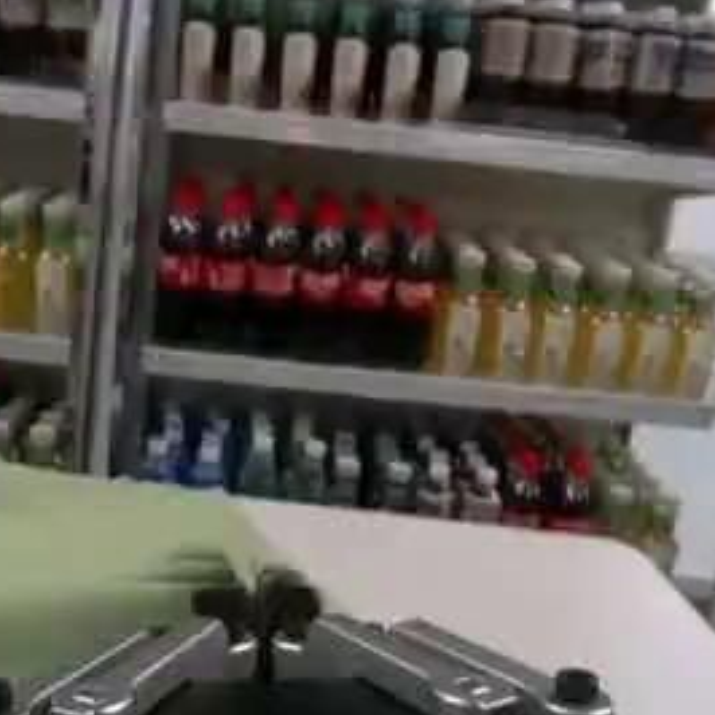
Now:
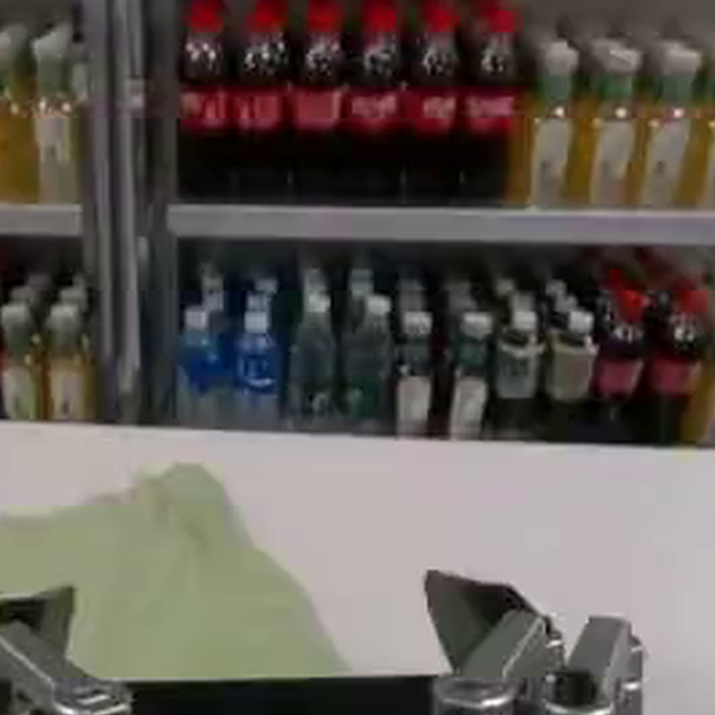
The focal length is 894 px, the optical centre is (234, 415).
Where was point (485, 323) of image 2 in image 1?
[407, 471]
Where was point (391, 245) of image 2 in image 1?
[329, 399]
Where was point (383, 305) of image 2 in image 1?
[319, 448]
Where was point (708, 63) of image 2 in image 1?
[589, 273]
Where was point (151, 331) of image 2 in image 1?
[117, 454]
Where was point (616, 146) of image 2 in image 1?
[517, 332]
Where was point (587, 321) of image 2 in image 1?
[492, 475]
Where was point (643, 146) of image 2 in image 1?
[539, 334]
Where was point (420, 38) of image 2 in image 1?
[361, 232]
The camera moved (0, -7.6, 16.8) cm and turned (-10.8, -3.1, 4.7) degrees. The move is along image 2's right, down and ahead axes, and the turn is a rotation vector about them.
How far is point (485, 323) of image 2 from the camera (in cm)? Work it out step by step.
In image 1: (407, 471)
Lens distortion: small
Without the rotation = (407, 471) rotated by (10.8, 3.1, -4.7) degrees = (456, 285)
Shift in y = 285 - 323 = -38 px
Pixels from centre = 285 - 415 = -130 px
Depth = (focal length * move down - pixels from centre * move ahead) / shift = (894 * (-7.6) - (-130) * 16.8) / (-38) = (-6794.4 - (-2184)) / (-38) = -4610.4 / (-38) = 121.3 cm
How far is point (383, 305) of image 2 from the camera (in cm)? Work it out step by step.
In image 1: (319, 448)
Lens distortion: small
Without the rotation = (319, 448) rotated by (10.8, 3.1, -4.7) degrees = (365, 269)
Shift in y = 269 - 305 = -36 px
Pixels from centre = 269 - 415 = -146 px
Depth = (focal length * move down - pixels from centre * move ahead) / shift = (894 * (-7.6) - (-146) * 16.8) / (-36) = (-6794.4 - (-2452.8)) / (-36) = -4341.6 / (-36) = 120.6 cm
